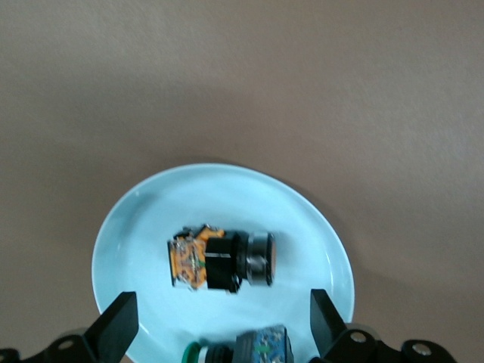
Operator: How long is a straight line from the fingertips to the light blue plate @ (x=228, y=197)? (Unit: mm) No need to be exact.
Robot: approximately 68 mm
